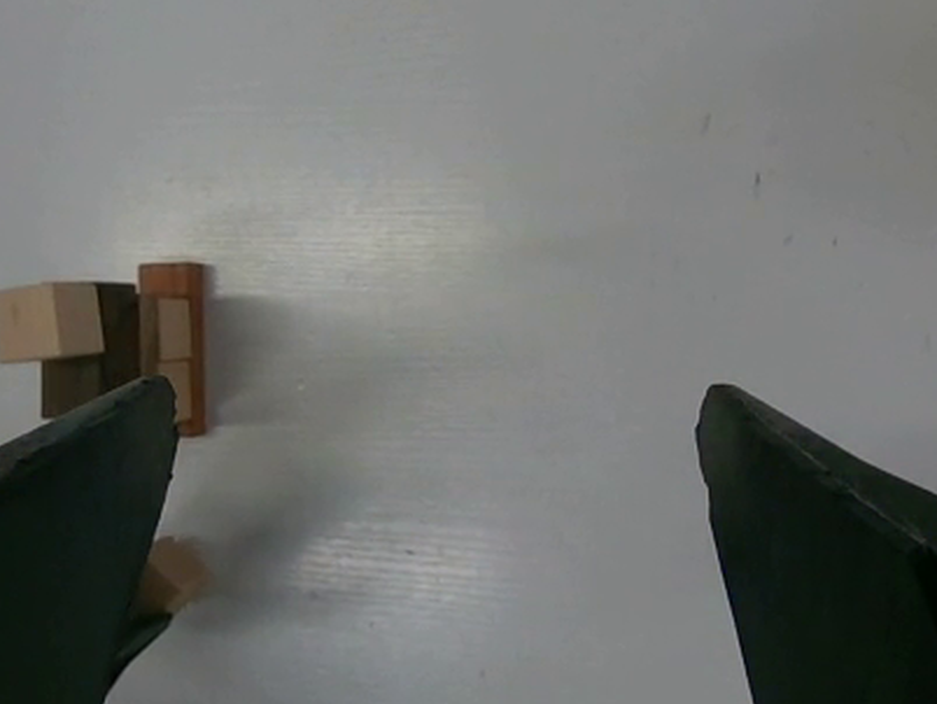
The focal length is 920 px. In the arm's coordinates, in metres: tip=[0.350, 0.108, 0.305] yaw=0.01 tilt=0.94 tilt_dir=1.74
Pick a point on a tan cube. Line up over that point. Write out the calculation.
Tan cube: at (52, 318)
Spot straight below the gripper: (599, 356)
Gap right in the picture ≈ -0.205 m
Gap up in the picture ≈ 0.017 m
Picture right, in the arm's axes = (cos(yaw), sin(yaw)) = (cos(0.01), sin(0.01)) = (1.000, 0.010)
Picture up, in the arm's axes = (-sin(yaw), cos(yaw)) = (-0.010, 1.000)
Move = gap right × picture right + gap up × picture up = -0.205 × (1.000, 0.010) + 0.017 × (-0.010, 1.000) = (-0.205, 0.015) m
Goal = tip + move = (0.350, 0.108) + (-0.205, 0.015) = (0.145, 0.123) m
Length of the move = √((-0.205)² + 0.015²) = 0.206 m
Lined up before moving (within 0.02 m)? 0.206 ≥ 0.02, so no
